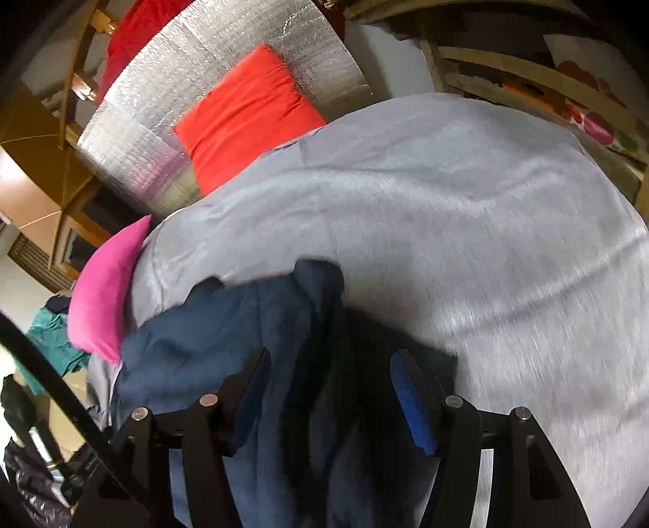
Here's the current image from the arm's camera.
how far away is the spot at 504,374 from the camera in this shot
12.2 centimeters
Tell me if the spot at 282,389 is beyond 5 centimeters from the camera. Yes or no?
Yes
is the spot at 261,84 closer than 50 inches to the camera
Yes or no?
Yes
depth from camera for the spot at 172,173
74.4 centimeters
